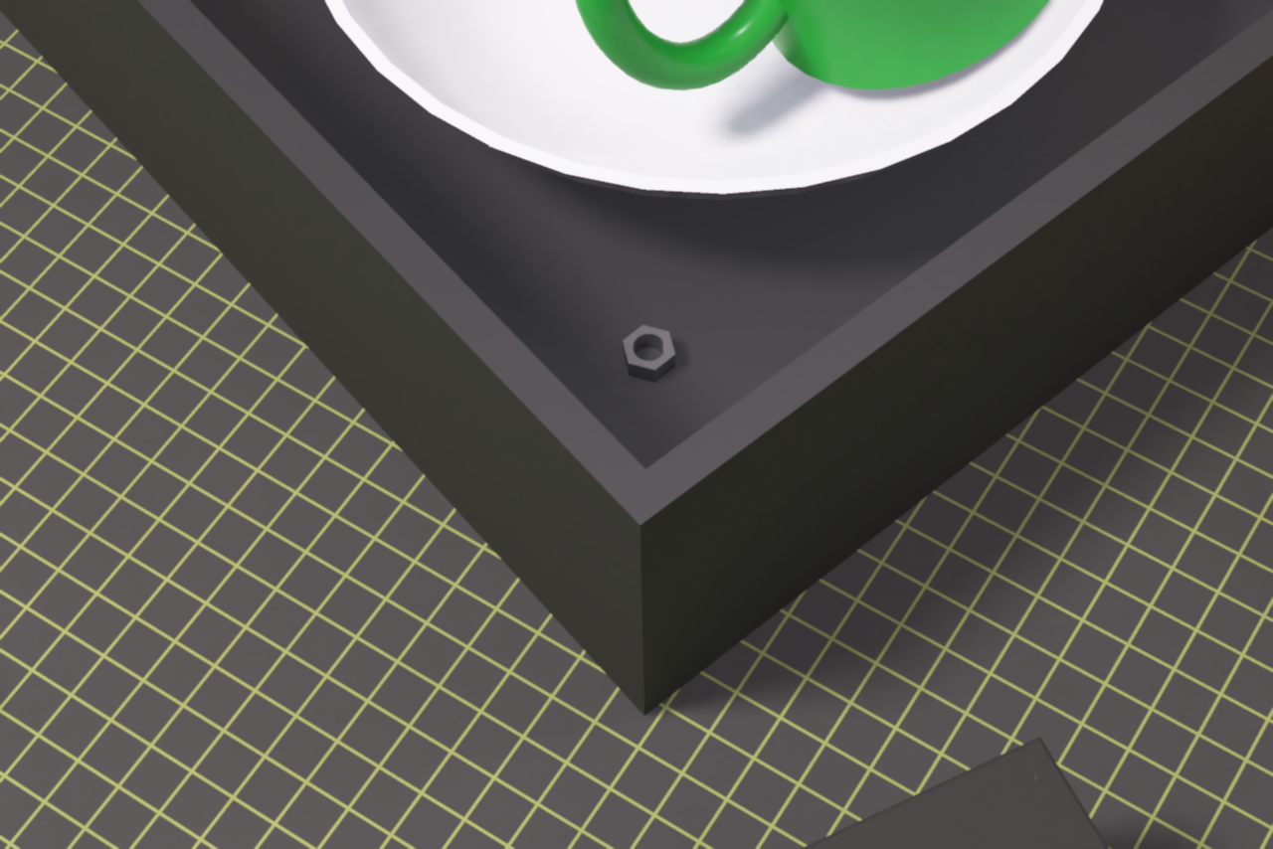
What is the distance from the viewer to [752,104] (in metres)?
0.497

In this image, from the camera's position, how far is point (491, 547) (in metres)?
0.449

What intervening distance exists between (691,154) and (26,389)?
0.146 m

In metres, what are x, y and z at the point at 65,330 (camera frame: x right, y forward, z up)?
(-0.118, 0.477, 0.019)

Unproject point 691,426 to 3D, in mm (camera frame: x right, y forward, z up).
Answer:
(11, 460, -1)

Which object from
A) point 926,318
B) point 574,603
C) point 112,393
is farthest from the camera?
point 112,393

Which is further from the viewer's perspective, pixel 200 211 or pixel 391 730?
pixel 200 211

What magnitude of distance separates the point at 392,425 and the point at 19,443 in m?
0.076

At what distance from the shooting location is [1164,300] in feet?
1.546

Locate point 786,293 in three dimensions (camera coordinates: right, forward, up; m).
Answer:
(0.031, 0.476, 0.027)

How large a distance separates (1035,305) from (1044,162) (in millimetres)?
81

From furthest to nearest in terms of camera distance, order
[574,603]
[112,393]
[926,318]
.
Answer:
[112,393], [574,603], [926,318]

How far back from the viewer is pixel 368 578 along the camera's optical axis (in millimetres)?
447

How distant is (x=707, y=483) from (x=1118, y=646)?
0.107m

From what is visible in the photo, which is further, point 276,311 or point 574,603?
point 276,311

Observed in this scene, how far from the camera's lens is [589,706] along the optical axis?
43.2 centimetres

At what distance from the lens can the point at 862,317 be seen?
0.387 meters

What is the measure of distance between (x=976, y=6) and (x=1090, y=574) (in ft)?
0.384

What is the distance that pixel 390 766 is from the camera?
42.7cm

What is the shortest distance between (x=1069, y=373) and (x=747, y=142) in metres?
0.085

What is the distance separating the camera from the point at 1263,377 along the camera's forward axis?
46.8cm

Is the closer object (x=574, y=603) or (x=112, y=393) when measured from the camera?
(x=574, y=603)

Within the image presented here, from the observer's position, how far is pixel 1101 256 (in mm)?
427
